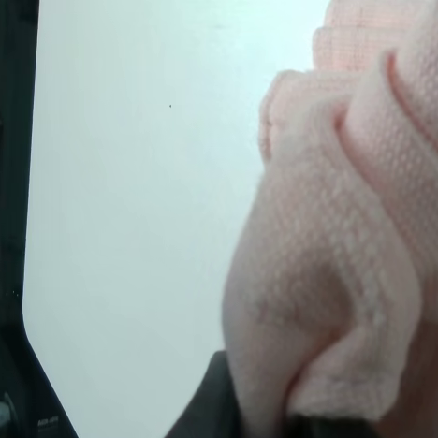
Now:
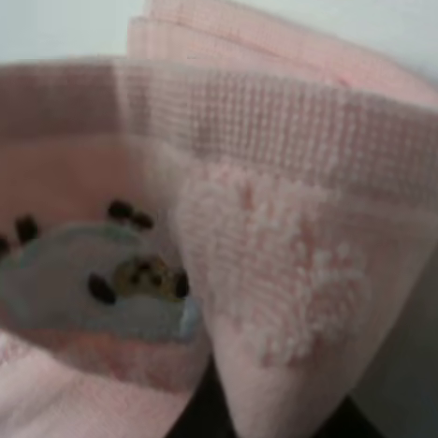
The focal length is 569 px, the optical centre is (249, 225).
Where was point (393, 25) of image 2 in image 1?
out of view
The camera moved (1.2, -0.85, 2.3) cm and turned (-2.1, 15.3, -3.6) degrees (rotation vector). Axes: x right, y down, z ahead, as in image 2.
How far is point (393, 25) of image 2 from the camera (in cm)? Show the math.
Same point in image 1: out of view, so can't triangulate
Estimated depth ≈ 10.6 cm
